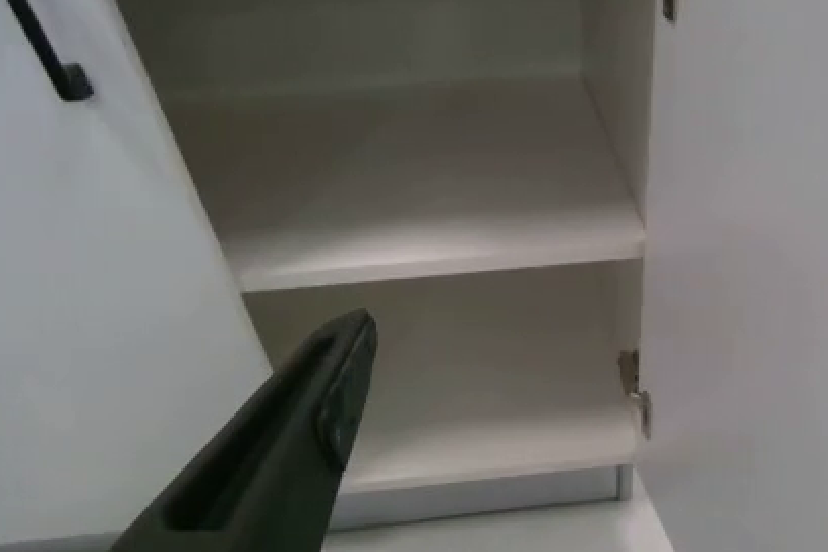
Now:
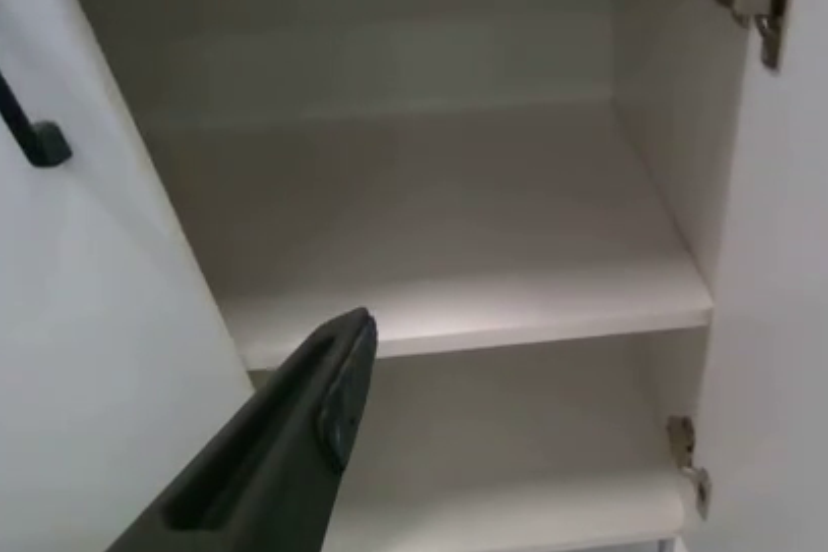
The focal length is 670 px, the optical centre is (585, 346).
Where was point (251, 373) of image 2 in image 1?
[245, 296]
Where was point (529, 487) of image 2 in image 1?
[499, 420]
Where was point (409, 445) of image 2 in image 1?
[392, 385]
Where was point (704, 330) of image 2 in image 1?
[640, 262]
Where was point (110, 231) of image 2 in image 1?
[126, 160]
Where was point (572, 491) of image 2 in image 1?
[537, 423]
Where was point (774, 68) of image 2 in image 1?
[672, 19]
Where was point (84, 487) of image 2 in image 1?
[101, 399]
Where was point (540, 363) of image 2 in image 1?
[513, 315]
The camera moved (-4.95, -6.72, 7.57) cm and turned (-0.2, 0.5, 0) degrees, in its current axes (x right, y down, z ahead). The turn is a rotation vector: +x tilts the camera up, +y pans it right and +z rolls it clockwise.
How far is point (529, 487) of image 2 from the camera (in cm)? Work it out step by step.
Same point in image 1: (499, 420)
Lens distortion: small
Without the rotation = (499, 420) rotated by (0.2, -0.5, 0) degrees = (493, 418)
Shift in y = 418 − 487 = -69 px
Pixels from centre = 418 − 346 = 72 px
Depth = (focal length × move down − pixels from centre × move ahead) ÷ shift = (670 × (-6.72) − 72 × 7.57) ÷ (-69) = (-4502.4 − 545.04) ÷ (-69) = -5047.44 ÷ (-69) = 73.2 cm
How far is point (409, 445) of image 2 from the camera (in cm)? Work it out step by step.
Same point in image 1: (392, 385)
Lens distortion: small
Without the rotation = (392, 385) rotated by (0.2, -0.5, 0) degrees = (386, 383)
Shift in y = 383 − 445 = -62 px
Pixels from centre = 383 − 346 = 37 px
Depth = (focal length × move down − pixels from centre × move ahead) ÷ shift = (670 × (-6.72) − 37 × 7.57) ÷ (-62) = (-4502.4 − 280.09) ÷ (-62) = -4782.49 ÷ (-62) = 77.1 cm
